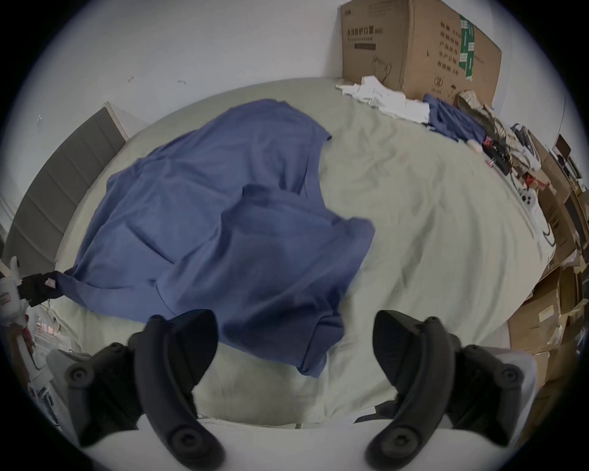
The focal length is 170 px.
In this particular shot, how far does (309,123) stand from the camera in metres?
0.307

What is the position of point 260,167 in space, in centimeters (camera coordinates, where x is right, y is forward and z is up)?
(-4.9, 24.0, 10.0)

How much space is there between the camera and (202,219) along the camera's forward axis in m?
0.196

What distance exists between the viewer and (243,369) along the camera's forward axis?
11.8 cm

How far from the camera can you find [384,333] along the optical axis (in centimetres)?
10.0

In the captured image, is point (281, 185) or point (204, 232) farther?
point (281, 185)

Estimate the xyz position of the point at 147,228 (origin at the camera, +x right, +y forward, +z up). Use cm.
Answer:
(-21.9, 20.0, 1.1)

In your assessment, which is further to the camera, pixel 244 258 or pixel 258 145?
pixel 258 145

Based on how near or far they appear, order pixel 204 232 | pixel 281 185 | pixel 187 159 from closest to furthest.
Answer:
1. pixel 204 232
2. pixel 281 185
3. pixel 187 159

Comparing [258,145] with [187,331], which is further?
[258,145]

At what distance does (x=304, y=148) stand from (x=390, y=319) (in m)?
0.262

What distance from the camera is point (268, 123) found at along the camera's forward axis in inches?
12.31

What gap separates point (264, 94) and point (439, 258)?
722 mm

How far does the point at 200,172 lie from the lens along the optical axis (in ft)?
0.814

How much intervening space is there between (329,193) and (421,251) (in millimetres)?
128

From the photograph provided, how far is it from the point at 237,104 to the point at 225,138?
0.327 meters

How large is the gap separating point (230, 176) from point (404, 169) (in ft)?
0.877

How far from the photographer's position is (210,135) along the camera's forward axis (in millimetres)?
315

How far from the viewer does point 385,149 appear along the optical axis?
254 millimetres

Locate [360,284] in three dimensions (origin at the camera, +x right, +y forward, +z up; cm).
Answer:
(6.0, 14.8, -4.4)

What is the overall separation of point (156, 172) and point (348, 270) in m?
0.378

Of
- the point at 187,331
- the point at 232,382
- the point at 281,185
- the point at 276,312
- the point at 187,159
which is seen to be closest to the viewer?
the point at 187,331

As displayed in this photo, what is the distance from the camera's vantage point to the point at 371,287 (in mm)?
145
